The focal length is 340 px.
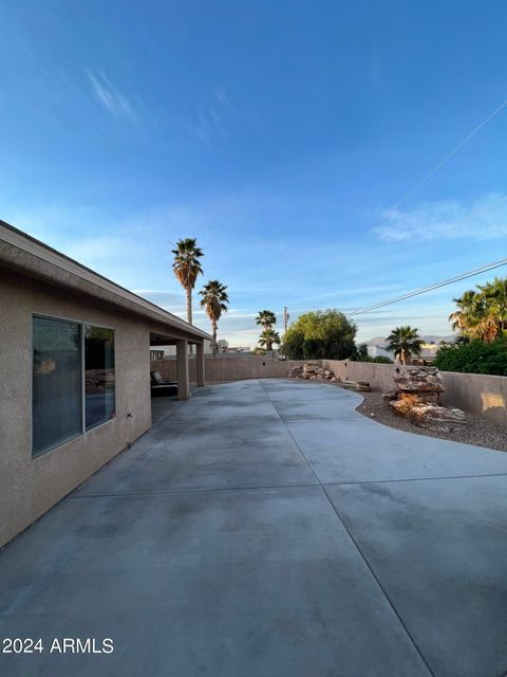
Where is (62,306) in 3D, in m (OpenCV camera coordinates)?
(-2.45, -0.41, 4.34)

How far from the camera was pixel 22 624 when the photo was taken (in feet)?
7.23

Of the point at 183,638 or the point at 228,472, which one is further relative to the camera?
the point at 228,472

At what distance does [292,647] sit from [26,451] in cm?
304

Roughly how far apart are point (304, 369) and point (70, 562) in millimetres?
20400

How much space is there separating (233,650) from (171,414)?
8558 millimetres

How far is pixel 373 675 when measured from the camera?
1768 millimetres

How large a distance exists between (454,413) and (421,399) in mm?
1144

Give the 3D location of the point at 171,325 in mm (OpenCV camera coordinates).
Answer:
(-2265, -365, 9336)

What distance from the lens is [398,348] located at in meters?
27.7

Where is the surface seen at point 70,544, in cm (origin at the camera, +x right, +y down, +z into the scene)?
(-172, 192, 316)

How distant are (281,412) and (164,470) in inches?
209

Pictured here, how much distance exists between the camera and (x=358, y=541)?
3070 mm

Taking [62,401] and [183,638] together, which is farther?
[62,401]

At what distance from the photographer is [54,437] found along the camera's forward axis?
407cm

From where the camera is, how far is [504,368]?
8891mm

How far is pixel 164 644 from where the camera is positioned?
6.56ft

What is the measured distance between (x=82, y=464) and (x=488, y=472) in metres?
5.66

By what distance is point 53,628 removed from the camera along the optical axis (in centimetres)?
216

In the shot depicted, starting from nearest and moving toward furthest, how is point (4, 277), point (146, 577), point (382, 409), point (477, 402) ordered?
point (146, 577)
point (4, 277)
point (477, 402)
point (382, 409)

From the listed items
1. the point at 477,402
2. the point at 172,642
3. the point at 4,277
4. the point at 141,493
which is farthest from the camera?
the point at 477,402

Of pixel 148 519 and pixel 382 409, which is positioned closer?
pixel 148 519

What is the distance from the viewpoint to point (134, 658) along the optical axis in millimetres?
1909
